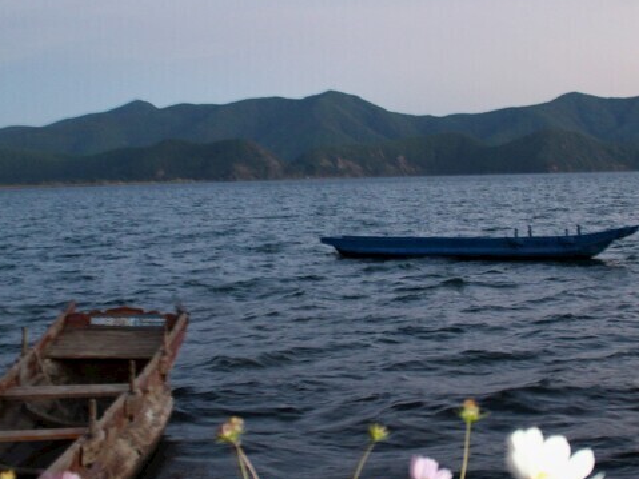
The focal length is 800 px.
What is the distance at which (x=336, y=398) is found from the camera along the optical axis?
50.4ft

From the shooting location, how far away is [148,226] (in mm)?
76627

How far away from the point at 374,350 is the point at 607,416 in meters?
7.49

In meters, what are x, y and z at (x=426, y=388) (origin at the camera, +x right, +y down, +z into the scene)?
(2.09, 2.93, 15.54)

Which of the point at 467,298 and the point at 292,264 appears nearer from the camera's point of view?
the point at 467,298

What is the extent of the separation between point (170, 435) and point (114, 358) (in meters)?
1.71

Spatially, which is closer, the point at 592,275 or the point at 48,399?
the point at 48,399

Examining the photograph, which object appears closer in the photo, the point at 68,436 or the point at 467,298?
the point at 68,436

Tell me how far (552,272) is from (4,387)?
25.6 meters

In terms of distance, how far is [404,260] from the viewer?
131 feet

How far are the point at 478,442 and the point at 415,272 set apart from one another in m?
23.0

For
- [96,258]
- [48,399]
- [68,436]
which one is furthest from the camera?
[96,258]

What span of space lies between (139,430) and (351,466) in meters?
3.02

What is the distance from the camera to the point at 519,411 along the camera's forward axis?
45.6 ft

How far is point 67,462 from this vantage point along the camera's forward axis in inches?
327

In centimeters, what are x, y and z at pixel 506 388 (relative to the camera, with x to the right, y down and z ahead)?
(361, 289, 1532)

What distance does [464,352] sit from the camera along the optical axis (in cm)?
1889

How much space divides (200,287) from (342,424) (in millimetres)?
19463

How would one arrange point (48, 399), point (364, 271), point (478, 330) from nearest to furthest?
point (48, 399) → point (478, 330) → point (364, 271)

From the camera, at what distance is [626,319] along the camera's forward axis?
22.4 m

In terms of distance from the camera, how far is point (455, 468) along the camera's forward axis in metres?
10.6

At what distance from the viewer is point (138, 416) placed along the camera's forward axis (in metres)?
11.1

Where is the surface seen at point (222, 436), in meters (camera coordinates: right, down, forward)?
(-0.33, 0.67, 2.70)
